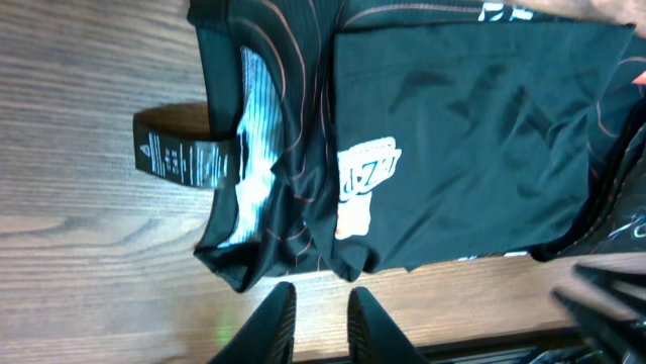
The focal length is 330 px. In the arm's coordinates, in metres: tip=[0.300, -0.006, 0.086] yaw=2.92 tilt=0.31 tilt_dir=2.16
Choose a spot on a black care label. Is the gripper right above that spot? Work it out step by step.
Black care label: at (196, 163)
Going straight down, the gripper lands at: (286, 156)
Gap right in the picture ≈ -0.042 m
Gap up in the picture ≈ -0.002 m
Picture right, in the arm's axes = (cos(yaw), sin(yaw)) = (cos(2.92), sin(2.92)) = (-0.976, 0.220)
Picture up, in the arm's axes = (-sin(yaw), cos(yaw)) = (-0.220, -0.976)
Move = gap right · picture right + gap up · picture up = -0.042 · (-0.976, 0.220) + (-0.002) · (-0.220, -0.976) = (0.041, -0.007) m
New position = tip + move = (0.300, -0.006) + (0.041, -0.007) = (0.341, -0.013) m
Length of the move = √(0.041² + (-0.007)²) = 0.042 m
Lined up (within 0.02 m)? 0.042 ≥ 0.02, so no
